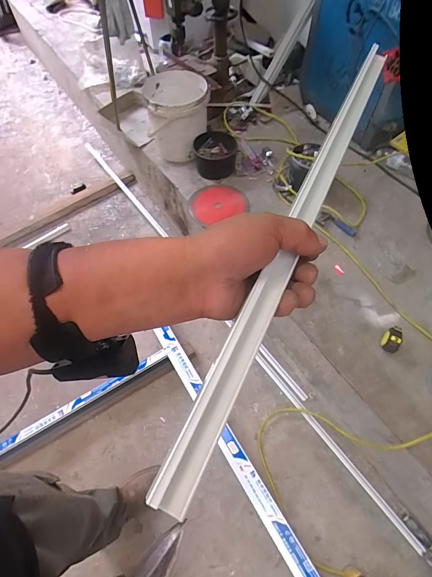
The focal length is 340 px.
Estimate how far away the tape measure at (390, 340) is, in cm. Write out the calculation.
Opposite edges: (392, 326), (392, 354)
Physical span ≈ 7.4 cm
Span in pixels = 354 - 326 = 28 px
Distance from the camera = focal length · physical span / span in pixels = 340 · 7.4 / 28 = 89.9 cm
